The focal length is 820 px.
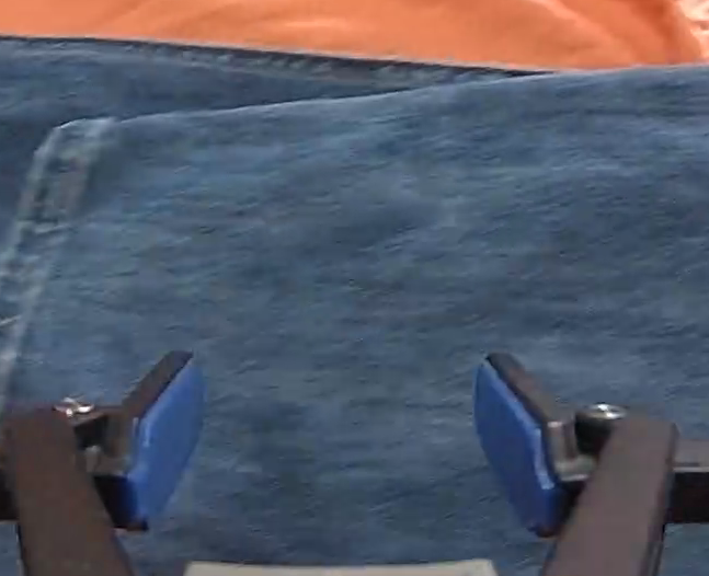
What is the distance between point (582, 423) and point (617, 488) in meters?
0.019

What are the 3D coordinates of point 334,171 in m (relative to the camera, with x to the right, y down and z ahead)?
(-0.006, -0.037, 0.253)

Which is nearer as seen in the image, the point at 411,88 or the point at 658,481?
the point at 658,481

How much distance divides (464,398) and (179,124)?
136 mm

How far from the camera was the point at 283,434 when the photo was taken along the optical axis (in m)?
0.220

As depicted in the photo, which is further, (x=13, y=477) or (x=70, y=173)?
(x=70, y=173)

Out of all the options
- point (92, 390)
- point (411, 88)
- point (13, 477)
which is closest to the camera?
point (13, 477)

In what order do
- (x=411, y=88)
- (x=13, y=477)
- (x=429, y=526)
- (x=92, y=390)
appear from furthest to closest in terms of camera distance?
(x=411, y=88) > (x=92, y=390) > (x=429, y=526) > (x=13, y=477)

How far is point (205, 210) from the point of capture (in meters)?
0.255

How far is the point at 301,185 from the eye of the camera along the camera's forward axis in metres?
0.253

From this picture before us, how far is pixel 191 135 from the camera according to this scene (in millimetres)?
269

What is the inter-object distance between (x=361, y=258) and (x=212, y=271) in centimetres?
4.6

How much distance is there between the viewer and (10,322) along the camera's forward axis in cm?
24.9

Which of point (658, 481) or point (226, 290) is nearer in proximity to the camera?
point (658, 481)

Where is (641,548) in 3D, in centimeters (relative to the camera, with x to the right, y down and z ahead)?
(2.6, 2.4, 6.8)

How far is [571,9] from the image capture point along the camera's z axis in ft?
0.882

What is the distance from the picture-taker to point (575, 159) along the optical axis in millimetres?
235

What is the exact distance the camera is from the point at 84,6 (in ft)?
1.027

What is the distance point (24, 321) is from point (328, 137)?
11.7 centimetres

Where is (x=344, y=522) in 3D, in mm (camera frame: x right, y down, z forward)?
(-2, 61, 204)

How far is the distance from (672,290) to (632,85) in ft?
0.221

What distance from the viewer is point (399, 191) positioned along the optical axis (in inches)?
9.67

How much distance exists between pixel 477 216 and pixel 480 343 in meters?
0.039
